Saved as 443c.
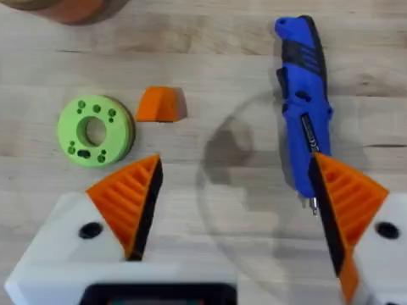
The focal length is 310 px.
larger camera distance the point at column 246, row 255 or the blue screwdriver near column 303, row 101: the point at column 246, row 255
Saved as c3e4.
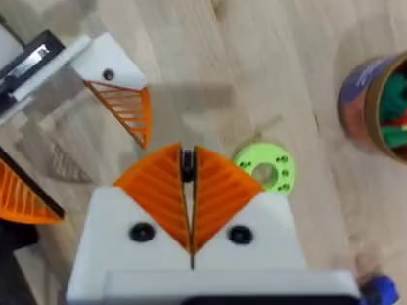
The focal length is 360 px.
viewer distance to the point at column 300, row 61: 49 cm
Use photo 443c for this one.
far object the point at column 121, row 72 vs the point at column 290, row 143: the point at column 121, row 72
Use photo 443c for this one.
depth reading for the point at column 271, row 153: 38 cm
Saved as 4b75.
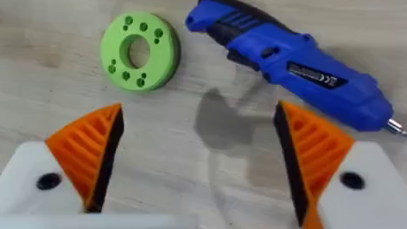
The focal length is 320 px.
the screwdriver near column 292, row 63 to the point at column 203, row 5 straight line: 10 cm
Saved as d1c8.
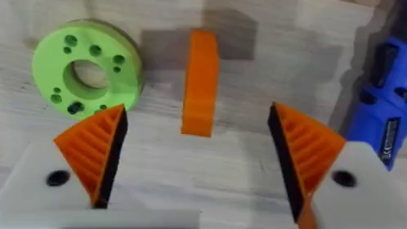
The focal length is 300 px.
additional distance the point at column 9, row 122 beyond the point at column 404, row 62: 7 cm
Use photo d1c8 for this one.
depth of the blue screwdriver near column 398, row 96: 24 cm
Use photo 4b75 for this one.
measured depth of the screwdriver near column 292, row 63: 28 cm
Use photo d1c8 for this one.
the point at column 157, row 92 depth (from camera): 27 cm
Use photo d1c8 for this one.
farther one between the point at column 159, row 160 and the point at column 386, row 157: the point at column 159, row 160
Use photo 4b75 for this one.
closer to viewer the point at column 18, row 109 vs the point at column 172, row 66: the point at column 172, row 66
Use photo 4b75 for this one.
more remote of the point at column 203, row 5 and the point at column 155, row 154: the point at column 155, row 154
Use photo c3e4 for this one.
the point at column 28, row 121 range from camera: 44 cm
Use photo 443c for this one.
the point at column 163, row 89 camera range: 34 cm
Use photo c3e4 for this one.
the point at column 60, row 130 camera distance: 45 cm
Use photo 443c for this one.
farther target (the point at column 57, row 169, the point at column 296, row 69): the point at column 57, row 169
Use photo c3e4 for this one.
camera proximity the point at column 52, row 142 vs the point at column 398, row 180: the point at column 52, row 142
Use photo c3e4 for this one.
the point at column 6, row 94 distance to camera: 26 cm
